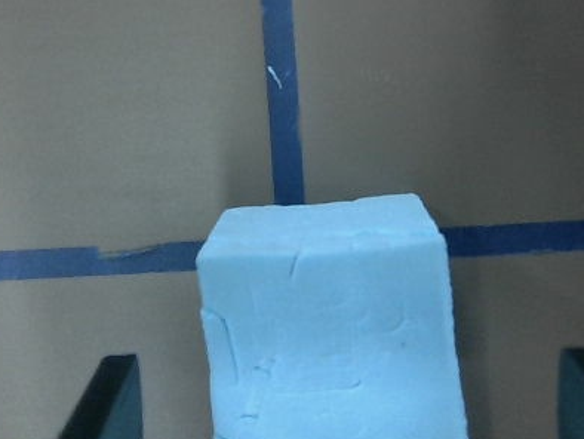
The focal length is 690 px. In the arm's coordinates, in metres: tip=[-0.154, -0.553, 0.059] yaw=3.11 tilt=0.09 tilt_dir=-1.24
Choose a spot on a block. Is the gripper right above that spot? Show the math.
Block: at (328, 295)
Spot straight below the gripper: (344, 362)
Offset right in the picture ≈ -0.004 m
Offset up in the picture ≈ 0.016 m
Picture right, in the arm's axes = (cos(yaw), sin(yaw)) = (cos(3.11), sin(3.11)) = (-1.000, 0.032)
Picture up, in the arm's axes = (-sin(yaw), cos(yaw)) = (-0.032, -1.000)
Move = offset right · picture right + offset up · picture up = -0.004 · (-1.000, 0.032) + 0.016 · (-0.032, -1.000) = (0.003, -0.016) m
Target = tip + move = (-0.154, -0.553) + (0.003, -0.016) = (-0.151, -0.569) m
Length of the move = √(0.003² + (-0.016)²) = 0.016 m
Lined up (within 0.02 m)? 0.016 < 0.02, so yes
